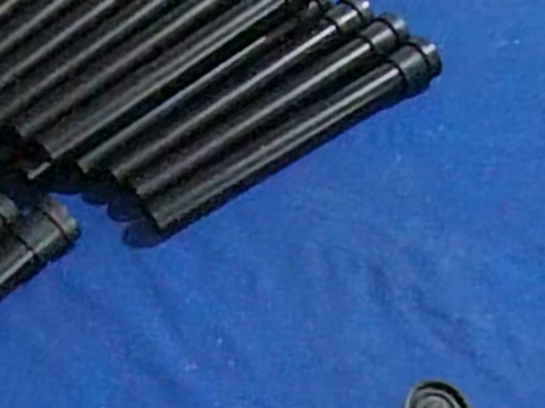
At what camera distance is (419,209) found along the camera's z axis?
1.740ft

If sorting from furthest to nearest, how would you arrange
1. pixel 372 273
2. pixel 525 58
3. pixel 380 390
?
pixel 525 58, pixel 372 273, pixel 380 390

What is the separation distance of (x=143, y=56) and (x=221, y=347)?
0.763ft

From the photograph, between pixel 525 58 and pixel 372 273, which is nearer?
pixel 372 273

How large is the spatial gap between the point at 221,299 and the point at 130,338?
0.061 metres

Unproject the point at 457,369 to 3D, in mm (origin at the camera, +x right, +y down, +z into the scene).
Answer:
(108, 96, 459)

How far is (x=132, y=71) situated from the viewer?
0.576 meters

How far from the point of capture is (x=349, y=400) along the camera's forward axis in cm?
45.4

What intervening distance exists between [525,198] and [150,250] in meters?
0.255

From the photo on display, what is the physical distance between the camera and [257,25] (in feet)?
1.952

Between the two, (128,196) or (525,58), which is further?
(525,58)

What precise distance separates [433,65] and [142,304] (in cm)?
27.5

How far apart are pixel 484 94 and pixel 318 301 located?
0.717 ft

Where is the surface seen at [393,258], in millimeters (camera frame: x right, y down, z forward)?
(78, 35, 508)

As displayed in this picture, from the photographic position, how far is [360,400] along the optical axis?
45.3 centimetres

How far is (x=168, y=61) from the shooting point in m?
0.580

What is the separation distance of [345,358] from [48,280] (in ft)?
0.636

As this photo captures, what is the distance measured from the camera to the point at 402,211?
0.529m

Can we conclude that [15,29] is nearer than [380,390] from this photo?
No

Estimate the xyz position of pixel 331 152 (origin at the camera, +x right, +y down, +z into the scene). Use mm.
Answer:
(42, -36, 559)

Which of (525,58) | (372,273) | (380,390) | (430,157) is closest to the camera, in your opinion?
(380,390)

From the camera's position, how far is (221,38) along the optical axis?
0.589 m

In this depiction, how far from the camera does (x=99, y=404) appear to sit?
45.8cm
